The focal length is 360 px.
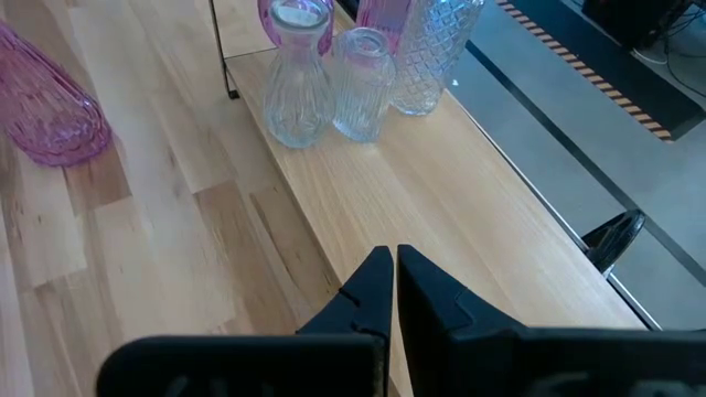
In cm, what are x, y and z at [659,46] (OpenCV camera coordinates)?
(193.8, -98.2, 229.1)

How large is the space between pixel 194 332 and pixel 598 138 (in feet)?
6.593

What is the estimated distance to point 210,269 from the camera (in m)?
0.286

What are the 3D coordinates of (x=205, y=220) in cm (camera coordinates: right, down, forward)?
(-13.2, 1.8, 30.6)

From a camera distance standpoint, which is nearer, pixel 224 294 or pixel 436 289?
pixel 436 289

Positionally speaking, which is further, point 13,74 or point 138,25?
point 138,25

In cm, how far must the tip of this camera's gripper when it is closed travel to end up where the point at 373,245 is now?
16.3

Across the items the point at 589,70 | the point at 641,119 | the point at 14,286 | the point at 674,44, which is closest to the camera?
the point at 14,286

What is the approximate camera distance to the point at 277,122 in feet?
0.917

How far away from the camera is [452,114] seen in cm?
35.9

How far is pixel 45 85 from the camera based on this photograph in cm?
27.5

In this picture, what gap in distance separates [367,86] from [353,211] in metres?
0.097

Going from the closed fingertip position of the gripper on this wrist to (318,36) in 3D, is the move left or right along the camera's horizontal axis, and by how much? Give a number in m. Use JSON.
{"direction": "left", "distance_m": 0.036}

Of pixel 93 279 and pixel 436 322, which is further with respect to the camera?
pixel 93 279

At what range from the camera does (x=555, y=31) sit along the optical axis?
2192 millimetres

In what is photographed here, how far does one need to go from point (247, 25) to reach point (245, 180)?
231mm

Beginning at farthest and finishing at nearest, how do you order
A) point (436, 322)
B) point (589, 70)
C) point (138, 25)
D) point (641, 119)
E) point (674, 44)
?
point (674, 44) > point (589, 70) > point (641, 119) > point (138, 25) > point (436, 322)

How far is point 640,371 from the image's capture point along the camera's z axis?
0.035 meters

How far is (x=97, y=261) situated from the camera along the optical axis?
0.897 ft

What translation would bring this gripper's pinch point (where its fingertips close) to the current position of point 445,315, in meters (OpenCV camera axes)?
(0.005, 0.002, -0.046)

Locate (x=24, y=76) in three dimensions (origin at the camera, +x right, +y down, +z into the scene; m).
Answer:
(-0.248, -0.090, 0.262)

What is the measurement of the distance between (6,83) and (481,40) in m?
2.163

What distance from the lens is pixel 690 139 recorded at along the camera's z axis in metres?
1.857

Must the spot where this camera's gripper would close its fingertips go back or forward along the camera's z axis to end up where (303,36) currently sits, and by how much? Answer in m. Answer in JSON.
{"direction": "forward", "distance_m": 0.111}

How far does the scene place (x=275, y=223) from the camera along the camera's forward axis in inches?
12.41

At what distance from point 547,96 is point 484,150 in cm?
180.0

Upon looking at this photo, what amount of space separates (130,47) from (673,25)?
3126 mm
